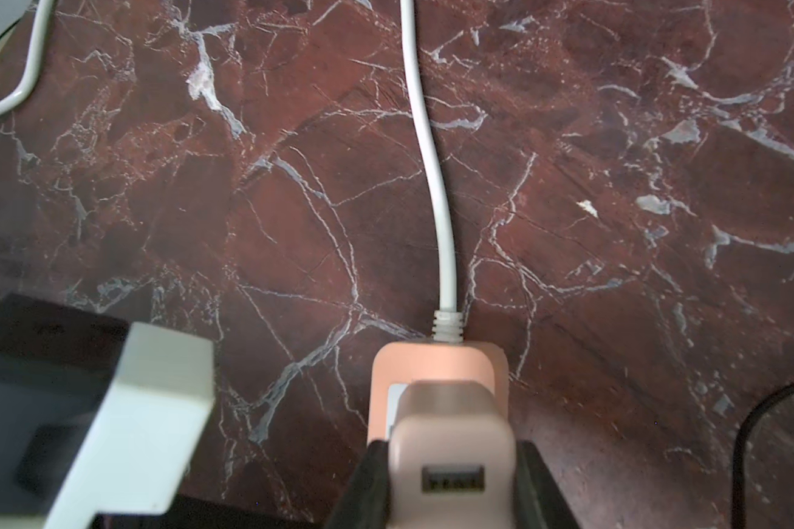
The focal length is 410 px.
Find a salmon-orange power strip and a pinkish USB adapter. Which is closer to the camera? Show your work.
Salmon-orange power strip: at (436, 362), depth ≈ 15.2 cm
Pinkish USB adapter: at (451, 476), depth ≈ 8.0 cm
Depths: 8.0 < 15.2
Answer: pinkish USB adapter
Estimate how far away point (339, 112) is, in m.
0.229
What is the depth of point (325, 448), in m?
0.193
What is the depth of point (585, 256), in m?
0.176
